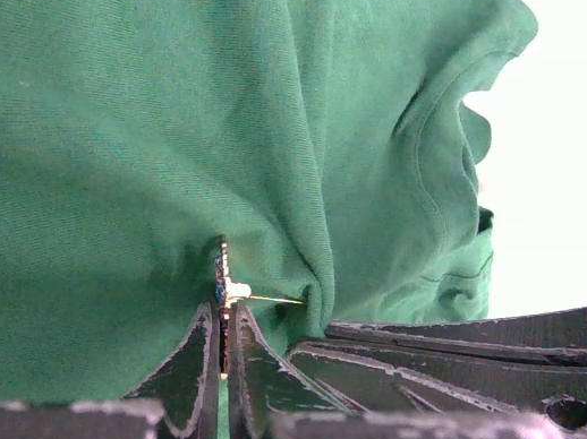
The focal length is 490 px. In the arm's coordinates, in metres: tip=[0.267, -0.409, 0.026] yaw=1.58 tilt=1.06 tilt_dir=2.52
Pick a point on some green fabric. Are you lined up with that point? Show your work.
Green fabric: at (15, 138)
Going straight down, the gripper lands at: (199, 311)
Gap right in the picture ≈ -0.057 m
Gap up in the picture ≈ 0.050 m
Picture right, in the arm's axes = (cos(yaw), sin(yaw)) = (cos(1.58), sin(1.58)) = (-0.009, 1.000)
Picture up, in the arm's axes = (-sin(yaw), cos(yaw)) = (-1.000, -0.009)
Move = gap right * picture right + gap up * picture up = -0.057 * (-0.009, 1.000) + 0.050 * (-1.000, -0.009) = (-0.049, -0.057) m
New position = tip + move = (0.267, -0.409) + (-0.049, -0.057) = (0.218, -0.466) m
Distance to move = sqrt((-0.049)^2 + (-0.057)^2) = 0.075 m
Lined up (within 0.02 m)? 0.075 >= 0.02, so no
